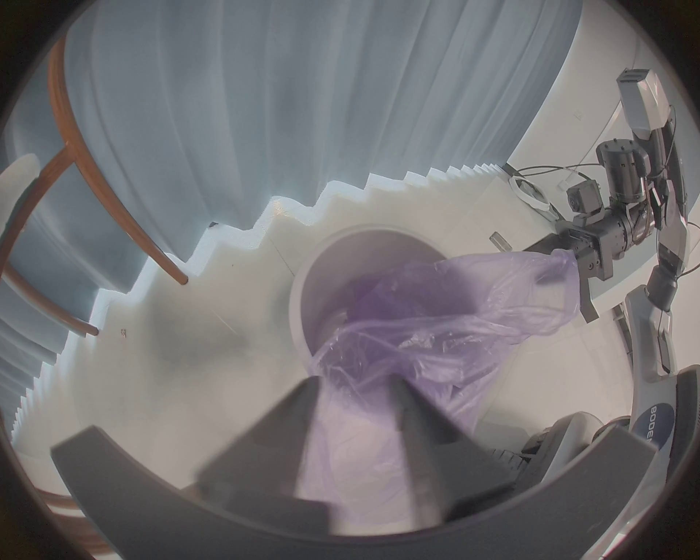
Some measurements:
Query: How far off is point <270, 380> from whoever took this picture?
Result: 34.7 cm
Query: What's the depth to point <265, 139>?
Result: 39.2 cm
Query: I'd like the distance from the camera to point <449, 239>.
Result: 65.5 cm
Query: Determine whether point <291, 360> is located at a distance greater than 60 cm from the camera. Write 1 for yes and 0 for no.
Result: 0
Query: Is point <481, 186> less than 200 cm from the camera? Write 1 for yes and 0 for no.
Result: 1
